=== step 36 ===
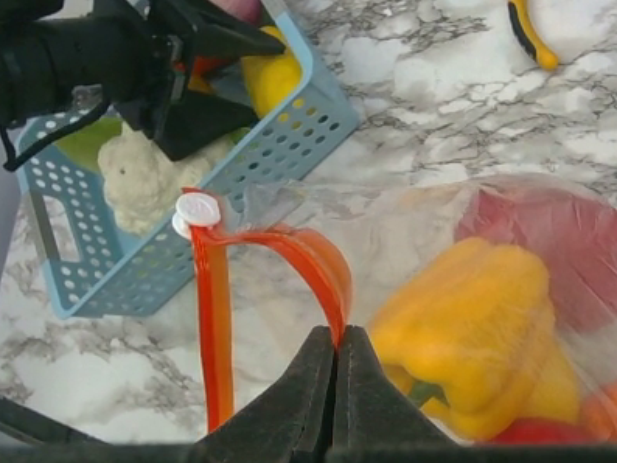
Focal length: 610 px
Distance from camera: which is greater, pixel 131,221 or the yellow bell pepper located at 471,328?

Pixel 131,221

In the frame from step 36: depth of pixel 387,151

46 centimetres

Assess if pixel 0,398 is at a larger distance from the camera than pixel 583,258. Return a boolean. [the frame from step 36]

True

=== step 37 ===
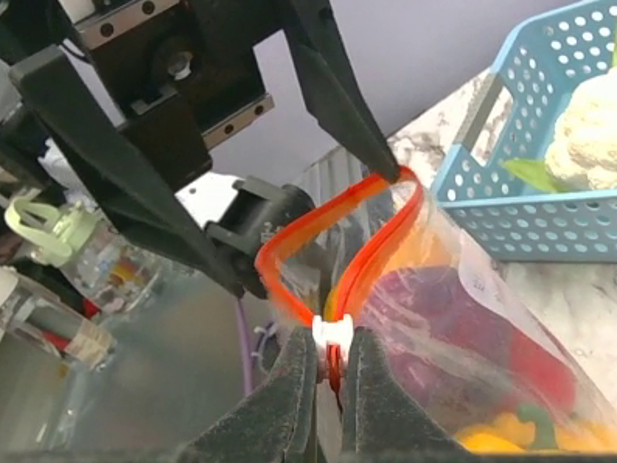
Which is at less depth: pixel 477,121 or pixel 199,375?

Pixel 477,121

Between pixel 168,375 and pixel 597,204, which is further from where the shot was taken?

Pixel 168,375

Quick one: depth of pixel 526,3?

70 centimetres

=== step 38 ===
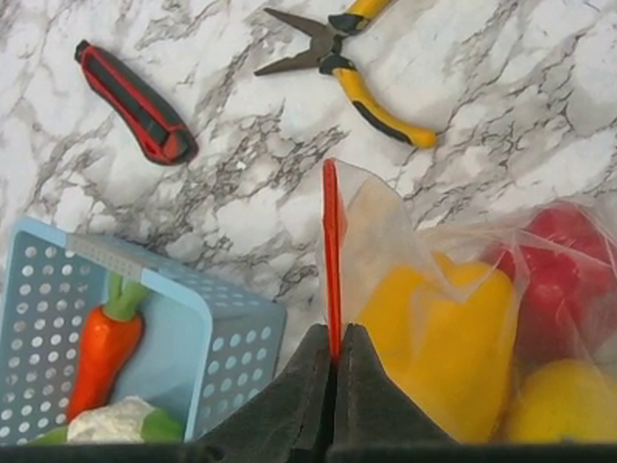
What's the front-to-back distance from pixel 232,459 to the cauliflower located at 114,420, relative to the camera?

36 centimetres

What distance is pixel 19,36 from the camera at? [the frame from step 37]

34 centimetres

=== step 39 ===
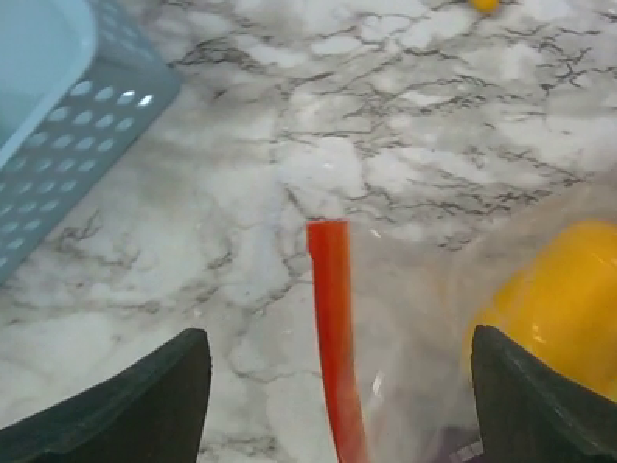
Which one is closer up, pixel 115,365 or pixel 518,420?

Pixel 518,420

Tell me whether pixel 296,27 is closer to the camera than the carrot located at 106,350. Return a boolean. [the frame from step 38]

True

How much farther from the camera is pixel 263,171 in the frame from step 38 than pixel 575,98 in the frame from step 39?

18 centimetres

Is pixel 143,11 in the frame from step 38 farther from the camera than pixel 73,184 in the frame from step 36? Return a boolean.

False

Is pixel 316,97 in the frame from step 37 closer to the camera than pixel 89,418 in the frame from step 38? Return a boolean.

True

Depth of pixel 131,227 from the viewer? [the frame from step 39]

33 centimetres

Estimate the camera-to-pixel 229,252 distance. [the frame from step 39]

32 centimetres

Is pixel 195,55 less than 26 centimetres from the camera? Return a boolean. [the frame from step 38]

False

